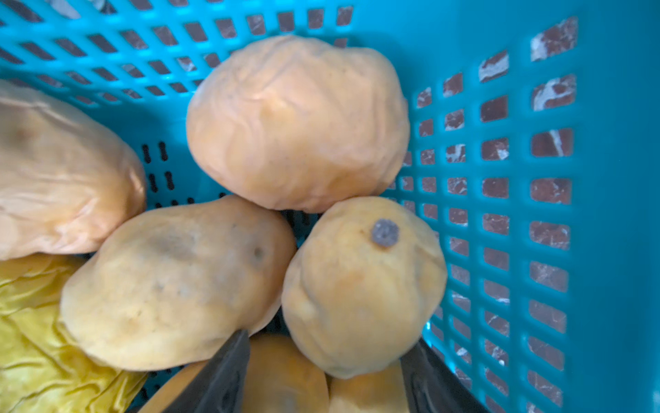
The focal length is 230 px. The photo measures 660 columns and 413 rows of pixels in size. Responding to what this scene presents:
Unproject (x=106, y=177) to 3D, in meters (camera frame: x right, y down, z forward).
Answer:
(-0.088, -0.012, 0.095)

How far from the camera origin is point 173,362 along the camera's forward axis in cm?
8.9

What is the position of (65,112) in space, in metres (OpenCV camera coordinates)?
(-0.104, -0.036, 0.094)

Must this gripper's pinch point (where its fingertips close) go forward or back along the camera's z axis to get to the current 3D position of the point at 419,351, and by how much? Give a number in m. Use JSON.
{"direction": "back", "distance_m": 0.017}

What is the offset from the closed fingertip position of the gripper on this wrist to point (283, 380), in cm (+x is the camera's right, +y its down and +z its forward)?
(-1.7, 1.5, 0.0)

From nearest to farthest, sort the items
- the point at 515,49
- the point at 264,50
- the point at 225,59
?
the point at 515,49 → the point at 264,50 → the point at 225,59

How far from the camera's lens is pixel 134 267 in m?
0.085

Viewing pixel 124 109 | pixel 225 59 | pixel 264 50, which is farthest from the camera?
pixel 124 109

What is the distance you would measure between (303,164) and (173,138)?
3.89 inches

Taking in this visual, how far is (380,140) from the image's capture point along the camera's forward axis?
0.091m

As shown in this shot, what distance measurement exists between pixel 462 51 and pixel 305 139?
0.059m

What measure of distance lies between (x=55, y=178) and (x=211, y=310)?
7.2 centimetres

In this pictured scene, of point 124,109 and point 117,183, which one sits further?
point 124,109

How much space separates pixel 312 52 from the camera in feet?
0.268

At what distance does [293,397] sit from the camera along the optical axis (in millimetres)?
92

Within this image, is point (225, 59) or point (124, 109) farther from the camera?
point (124, 109)

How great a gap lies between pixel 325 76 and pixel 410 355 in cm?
9.7

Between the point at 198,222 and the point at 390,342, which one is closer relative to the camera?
the point at 390,342

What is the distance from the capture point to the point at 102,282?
8.6cm

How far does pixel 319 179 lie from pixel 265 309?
6.0 cm

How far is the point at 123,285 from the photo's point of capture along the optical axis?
0.085 m

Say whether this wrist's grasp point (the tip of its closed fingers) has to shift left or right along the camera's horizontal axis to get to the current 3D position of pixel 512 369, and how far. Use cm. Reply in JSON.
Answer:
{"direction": "right", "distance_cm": 7.1}

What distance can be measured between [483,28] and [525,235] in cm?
6.1

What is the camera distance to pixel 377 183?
0.104 m

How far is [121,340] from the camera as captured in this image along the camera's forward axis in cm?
8.5

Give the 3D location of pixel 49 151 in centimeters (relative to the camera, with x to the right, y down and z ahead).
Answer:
(-10.0, -1.9, 8.4)

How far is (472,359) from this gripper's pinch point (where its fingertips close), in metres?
0.070
